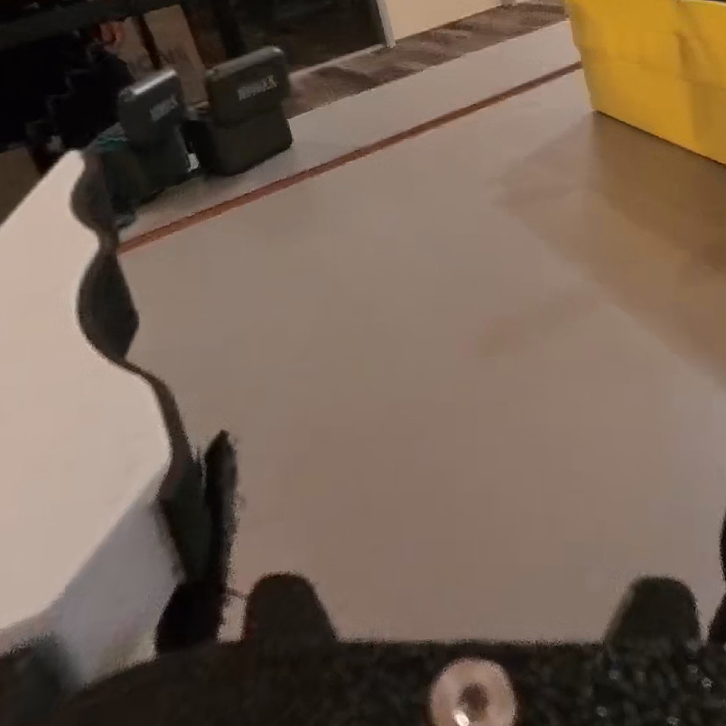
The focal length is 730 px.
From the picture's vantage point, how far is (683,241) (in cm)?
34.5

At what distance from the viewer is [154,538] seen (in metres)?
0.076

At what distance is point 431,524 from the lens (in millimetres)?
257

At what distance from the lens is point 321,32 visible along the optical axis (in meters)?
4.007

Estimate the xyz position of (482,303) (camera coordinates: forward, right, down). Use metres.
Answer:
(0.350, 0.060, -0.031)

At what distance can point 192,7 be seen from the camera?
3709 millimetres

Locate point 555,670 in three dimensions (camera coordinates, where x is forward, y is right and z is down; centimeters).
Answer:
(5.6, 1.4, 2.1)

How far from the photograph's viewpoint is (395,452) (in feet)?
0.945

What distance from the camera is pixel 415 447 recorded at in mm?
287

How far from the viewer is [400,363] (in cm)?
33.1

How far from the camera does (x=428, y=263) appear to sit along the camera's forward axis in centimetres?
39.6
